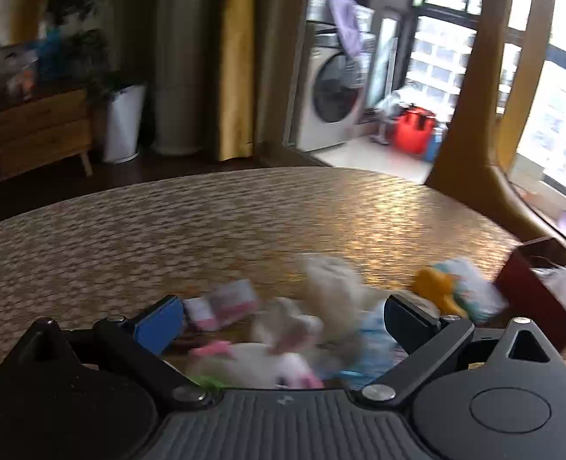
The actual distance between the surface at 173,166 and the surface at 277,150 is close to 55.7 centimeters.
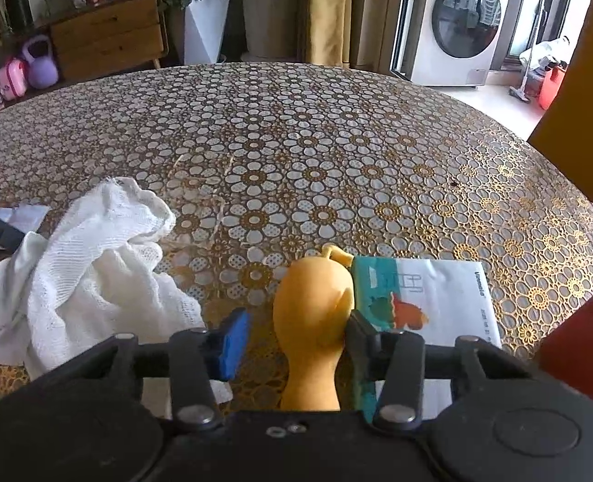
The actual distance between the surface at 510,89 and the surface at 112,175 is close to 225.6 centimeters.
